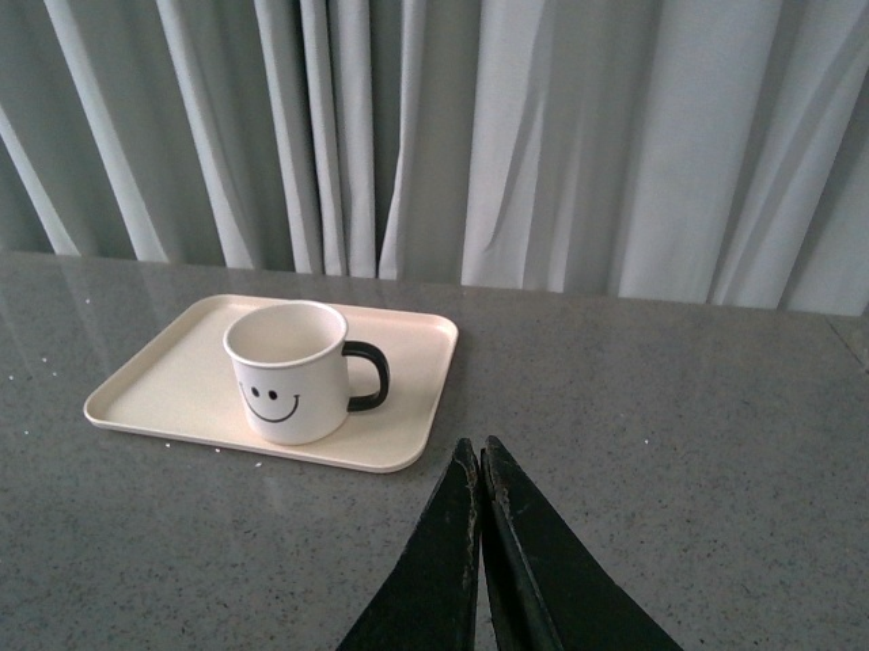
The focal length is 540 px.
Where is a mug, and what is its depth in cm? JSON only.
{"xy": [288, 349], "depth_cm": 47.9}
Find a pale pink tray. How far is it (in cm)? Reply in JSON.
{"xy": [173, 392], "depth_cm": 50.2}
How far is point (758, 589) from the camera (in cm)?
33.1
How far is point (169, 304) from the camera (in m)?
0.648
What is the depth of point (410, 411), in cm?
47.7
